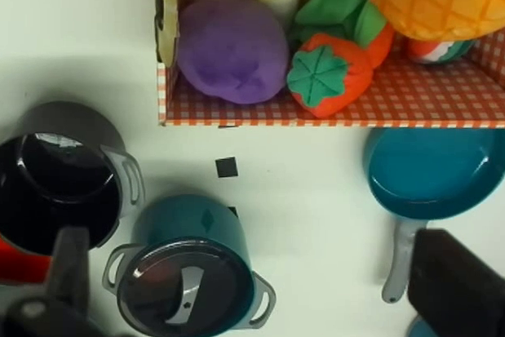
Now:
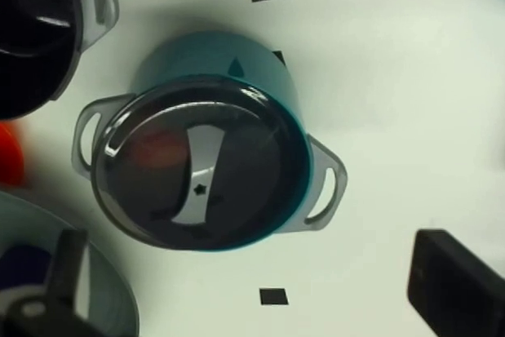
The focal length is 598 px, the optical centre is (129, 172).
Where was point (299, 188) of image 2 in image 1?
[246, 303]
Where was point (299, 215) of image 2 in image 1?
[246, 319]
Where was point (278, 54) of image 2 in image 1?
[233, 209]
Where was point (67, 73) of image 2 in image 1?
[109, 232]
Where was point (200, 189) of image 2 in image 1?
[187, 305]
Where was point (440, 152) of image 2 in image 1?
[333, 272]
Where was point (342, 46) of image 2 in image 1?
[273, 206]
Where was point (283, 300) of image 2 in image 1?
out of view
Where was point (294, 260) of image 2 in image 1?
out of view
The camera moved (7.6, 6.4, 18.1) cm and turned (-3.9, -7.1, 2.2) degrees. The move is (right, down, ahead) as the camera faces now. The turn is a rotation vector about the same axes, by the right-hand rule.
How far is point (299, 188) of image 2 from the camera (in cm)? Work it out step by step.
Match in image 1: (246, 303)
Lens distortion: small
Without the rotation = (246, 303) rotated by (3.9, 7.1, -2.2) degrees = (328, 258)
Shift in y = 258 - 188 = 70 px
Pixels from centre = 258 - 172 = 86 px
Depth = (focal length * move down - pixels from centre * move ahead) / shift = (598 * 6.4 - 86 * 18.1) / 70 = (3827.2 - 1556.6) / 70 = 2270.6 / 70 = 32.4 cm
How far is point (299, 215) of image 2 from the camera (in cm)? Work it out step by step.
Match in image 1: (246, 319)
Lens distortion: small
Without the rotation = (246, 319) rotated by (3.9, 7.1, -2.2) degrees = (328, 274)
Shift in y = 274 - 215 = 59 px
Pixels from centre = 274 - 172 = 102 px
Depth = (focal length * move down - pixels from centre * move ahead) / shift = (598 * 6.4 - 102 * 18.1) / 59 = (3827.2 - 1846.2) / 59 = 1981 / 59 = 33.6 cm
